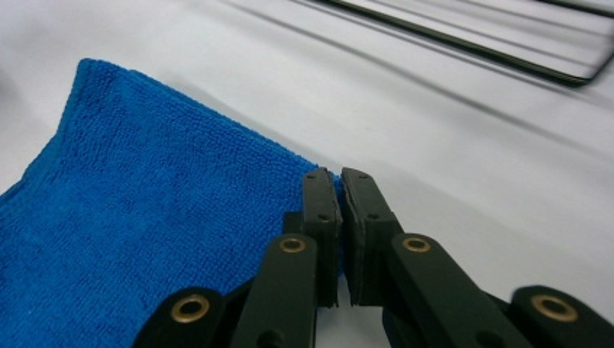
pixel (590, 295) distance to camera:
97 mm
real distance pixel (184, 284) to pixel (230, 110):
95 mm
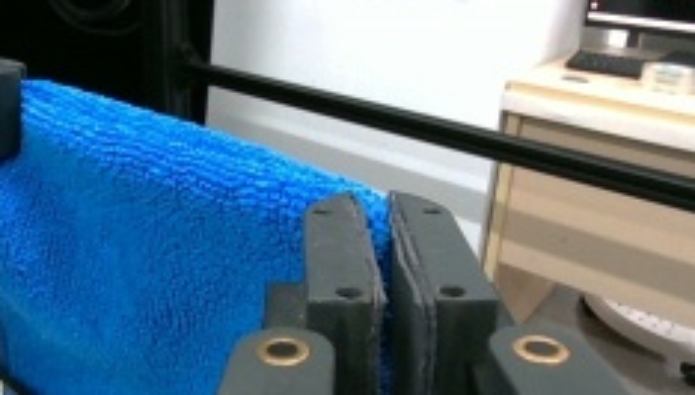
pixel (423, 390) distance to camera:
81 mm
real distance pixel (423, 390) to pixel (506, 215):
1434 mm
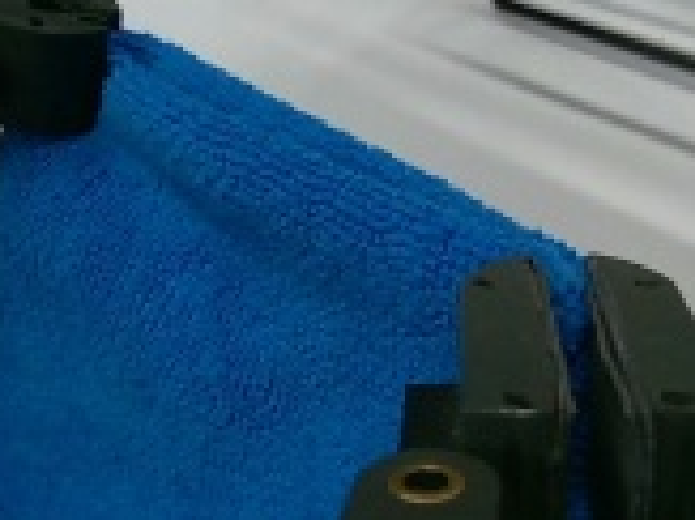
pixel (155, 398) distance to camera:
177 mm
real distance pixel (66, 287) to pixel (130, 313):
19 mm
